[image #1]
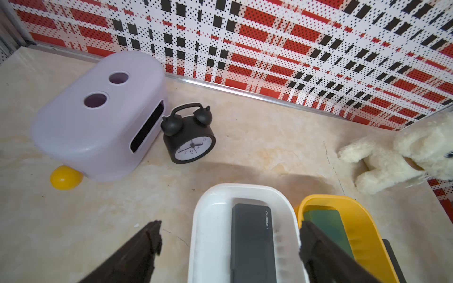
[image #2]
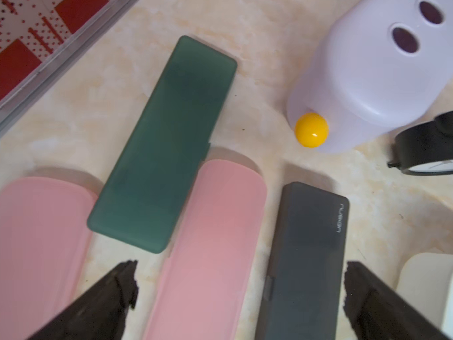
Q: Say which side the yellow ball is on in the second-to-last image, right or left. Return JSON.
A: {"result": "left"}
